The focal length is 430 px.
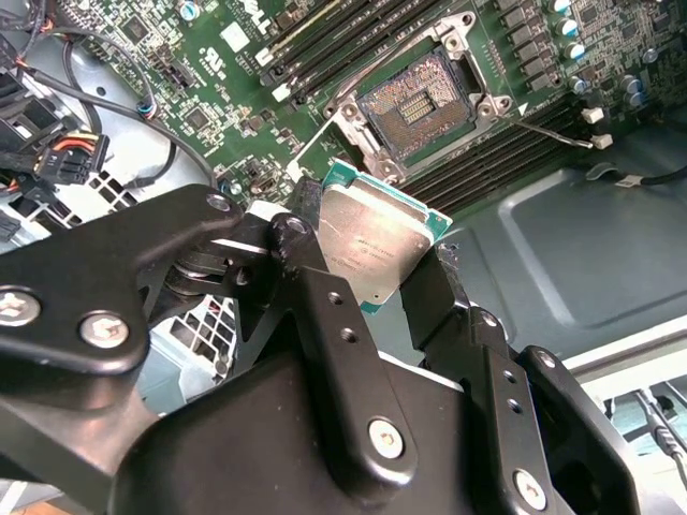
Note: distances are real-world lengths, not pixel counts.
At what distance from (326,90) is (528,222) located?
15.7 cm

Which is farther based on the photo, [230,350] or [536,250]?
[230,350]

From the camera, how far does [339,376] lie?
0.069 m

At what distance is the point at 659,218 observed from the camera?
22.4 centimetres

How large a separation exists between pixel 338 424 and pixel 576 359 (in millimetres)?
160

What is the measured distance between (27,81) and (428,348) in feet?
0.821

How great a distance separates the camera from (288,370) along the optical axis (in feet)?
0.244

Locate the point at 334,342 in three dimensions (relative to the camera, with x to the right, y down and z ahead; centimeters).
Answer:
(-0.1, 1.6, 7.6)

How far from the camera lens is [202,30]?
0.245 meters

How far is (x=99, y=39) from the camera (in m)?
0.249

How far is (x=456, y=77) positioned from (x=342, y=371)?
0.234m

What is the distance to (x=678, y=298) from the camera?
189mm

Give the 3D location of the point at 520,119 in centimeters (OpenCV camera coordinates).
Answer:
(11.4, -8.7, 27.1)

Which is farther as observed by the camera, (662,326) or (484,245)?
(484,245)

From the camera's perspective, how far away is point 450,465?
7.1 cm

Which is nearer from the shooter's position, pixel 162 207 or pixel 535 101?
pixel 162 207

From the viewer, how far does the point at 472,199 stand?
0.302 metres
